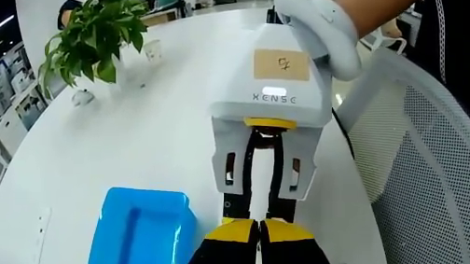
Panning which way, right or left, would carry the blue container located at (145, 232) out of view before it ever reaches the centre?
Answer: Right.
Would shifting the potted plant located at (107, 21) to the left, in the camera's view, reduce its clearance from the tan sticker located at (282, 64)?
Answer: No.
Is the potted plant located at (107, 21) closer to the image's left edge than to its right edge?
Answer: Yes.
